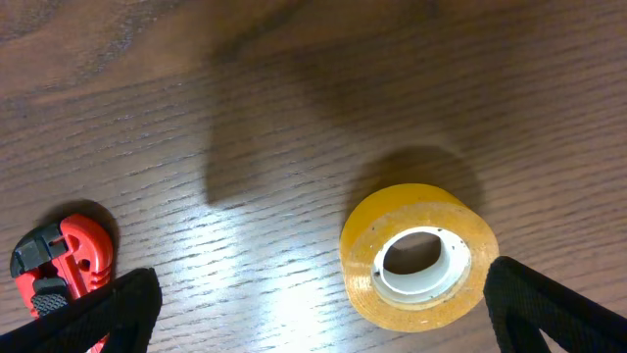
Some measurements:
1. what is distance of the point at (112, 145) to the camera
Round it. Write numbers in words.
Twelve centimetres
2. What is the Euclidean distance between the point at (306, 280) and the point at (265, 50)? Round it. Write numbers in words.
Nine centimetres
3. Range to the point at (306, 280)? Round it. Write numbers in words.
Fourteen centimetres
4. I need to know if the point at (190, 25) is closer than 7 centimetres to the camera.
No
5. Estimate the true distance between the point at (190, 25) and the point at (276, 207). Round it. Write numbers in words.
Seven centimetres
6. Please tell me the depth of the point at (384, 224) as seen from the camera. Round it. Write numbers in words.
Eleven centimetres
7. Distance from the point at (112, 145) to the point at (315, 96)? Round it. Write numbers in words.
Eight centimetres
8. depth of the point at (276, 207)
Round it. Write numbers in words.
Thirteen centimetres
